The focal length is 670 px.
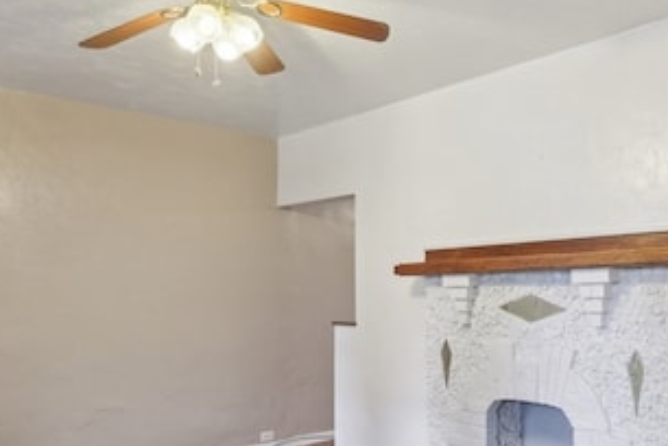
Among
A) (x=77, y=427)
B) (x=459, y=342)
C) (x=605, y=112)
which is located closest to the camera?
(x=605, y=112)

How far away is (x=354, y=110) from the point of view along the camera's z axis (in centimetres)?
485

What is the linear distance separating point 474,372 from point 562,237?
95 centimetres

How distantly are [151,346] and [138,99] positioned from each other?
1732 millimetres

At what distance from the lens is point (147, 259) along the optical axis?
519 cm

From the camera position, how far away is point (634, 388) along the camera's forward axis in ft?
9.46

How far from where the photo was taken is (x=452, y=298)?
389 centimetres

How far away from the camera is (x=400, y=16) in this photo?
10.5 feet

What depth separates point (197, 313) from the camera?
17.6 ft

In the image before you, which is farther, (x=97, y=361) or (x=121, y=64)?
(x=97, y=361)

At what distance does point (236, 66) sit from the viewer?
4088 mm

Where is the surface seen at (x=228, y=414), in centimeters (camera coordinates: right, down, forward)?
(-81, 152, 539)

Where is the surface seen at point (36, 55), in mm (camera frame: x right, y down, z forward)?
(-1556, -871, 4085)

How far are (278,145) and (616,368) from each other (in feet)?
11.8

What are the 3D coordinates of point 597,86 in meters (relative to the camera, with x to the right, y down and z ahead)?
(1.33, -0.69, 3.28)

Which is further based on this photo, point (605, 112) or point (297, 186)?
point (297, 186)

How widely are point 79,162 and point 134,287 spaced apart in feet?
3.00

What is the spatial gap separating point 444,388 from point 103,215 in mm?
2704

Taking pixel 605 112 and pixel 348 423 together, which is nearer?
pixel 605 112

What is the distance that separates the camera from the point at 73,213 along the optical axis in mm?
4961

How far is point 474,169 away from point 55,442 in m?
3.31

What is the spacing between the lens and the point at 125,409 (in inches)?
196

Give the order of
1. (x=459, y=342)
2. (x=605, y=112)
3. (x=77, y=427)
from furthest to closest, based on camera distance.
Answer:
(x=77, y=427), (x=459, y=342), (x=605, y=112)
